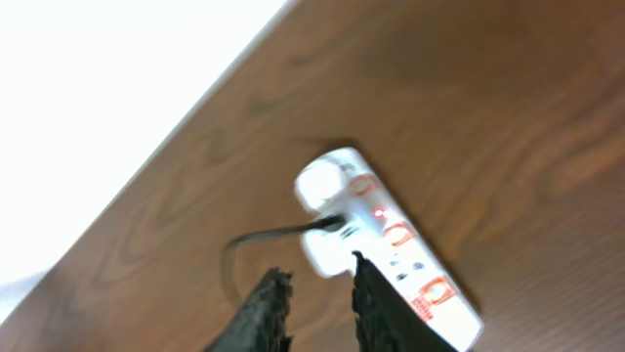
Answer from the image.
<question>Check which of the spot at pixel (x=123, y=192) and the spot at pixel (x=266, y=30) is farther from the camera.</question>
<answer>spot at pixel (x=123, y=192)</answer>
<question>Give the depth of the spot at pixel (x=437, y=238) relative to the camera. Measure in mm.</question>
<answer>285</answer>
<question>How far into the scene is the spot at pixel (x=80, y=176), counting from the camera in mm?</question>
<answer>479</answer>
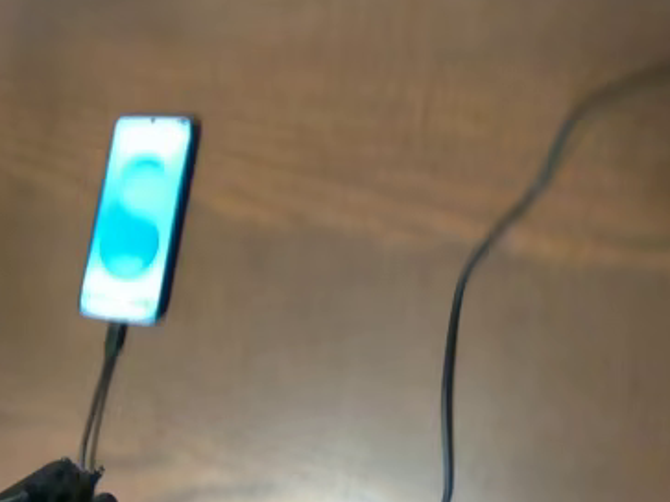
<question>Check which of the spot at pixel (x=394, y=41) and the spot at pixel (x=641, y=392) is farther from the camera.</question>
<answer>spot at pixel (x=394, y=41)</answer>
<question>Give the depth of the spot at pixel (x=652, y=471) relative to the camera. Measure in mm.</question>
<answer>331</answer>
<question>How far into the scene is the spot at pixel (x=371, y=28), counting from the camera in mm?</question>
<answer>447</answer>
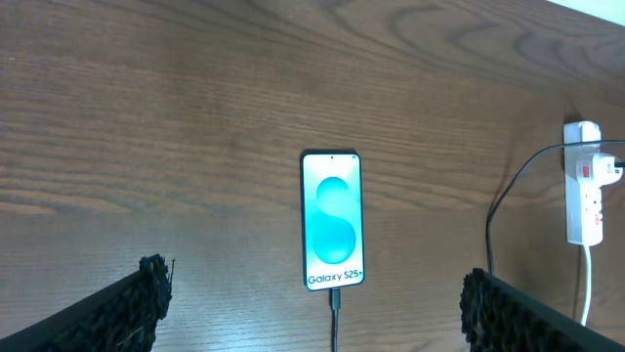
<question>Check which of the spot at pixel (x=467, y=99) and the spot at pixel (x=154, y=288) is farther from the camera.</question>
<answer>spot at pixel (x=467, y=99)</answer>
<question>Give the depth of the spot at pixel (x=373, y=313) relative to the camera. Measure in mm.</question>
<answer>396</answer>
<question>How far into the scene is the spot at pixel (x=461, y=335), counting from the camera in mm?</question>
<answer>445</answer>
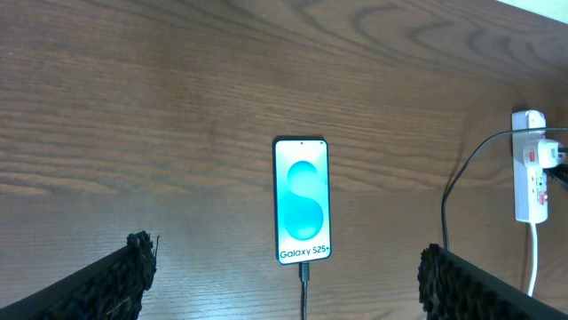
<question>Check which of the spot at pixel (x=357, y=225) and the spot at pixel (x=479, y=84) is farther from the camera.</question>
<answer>spot at pixel (x=479, y=84)</answer>
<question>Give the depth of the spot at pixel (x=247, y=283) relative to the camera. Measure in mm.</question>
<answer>351</answer>
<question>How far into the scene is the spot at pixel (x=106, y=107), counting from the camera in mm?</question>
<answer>304</answer>
